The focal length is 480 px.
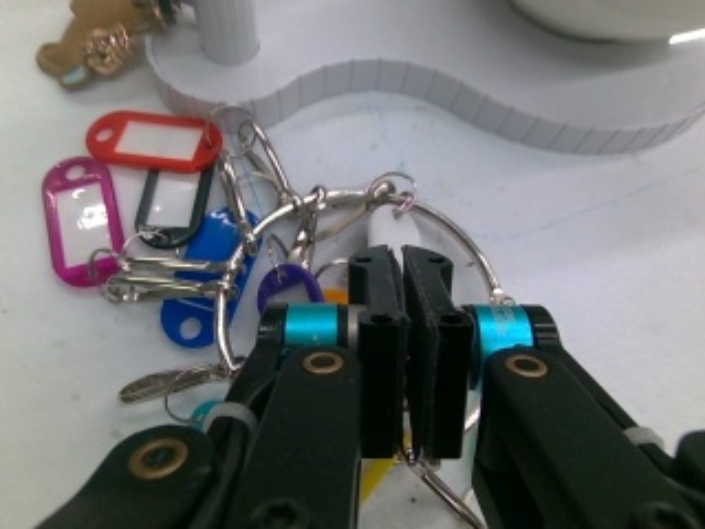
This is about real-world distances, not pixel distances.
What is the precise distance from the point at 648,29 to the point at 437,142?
77 millimetres

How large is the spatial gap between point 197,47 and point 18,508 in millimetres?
152

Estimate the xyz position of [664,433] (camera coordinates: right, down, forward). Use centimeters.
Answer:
(9.8, 5.3, 14.9)

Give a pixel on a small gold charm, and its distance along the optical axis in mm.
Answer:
[98,42], 169 mm

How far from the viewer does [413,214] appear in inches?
6.60

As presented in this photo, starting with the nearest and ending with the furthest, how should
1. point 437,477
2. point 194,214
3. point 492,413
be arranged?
point 492,413 < point 437,477 < point 194,214

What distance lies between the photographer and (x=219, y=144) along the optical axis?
164 millimetres

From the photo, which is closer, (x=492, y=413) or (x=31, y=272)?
(x=492, y=413)

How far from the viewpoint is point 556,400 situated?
6.4 centimetres

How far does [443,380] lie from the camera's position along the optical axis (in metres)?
0.082

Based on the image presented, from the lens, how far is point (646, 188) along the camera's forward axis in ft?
0.601

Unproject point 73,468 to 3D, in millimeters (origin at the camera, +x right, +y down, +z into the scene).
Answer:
(-76, 56, 129)

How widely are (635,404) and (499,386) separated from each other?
11.1cm

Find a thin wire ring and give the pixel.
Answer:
[439, 225]

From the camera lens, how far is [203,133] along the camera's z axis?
6.52 inches

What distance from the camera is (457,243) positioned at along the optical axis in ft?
0.544

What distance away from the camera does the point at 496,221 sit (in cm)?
17.1
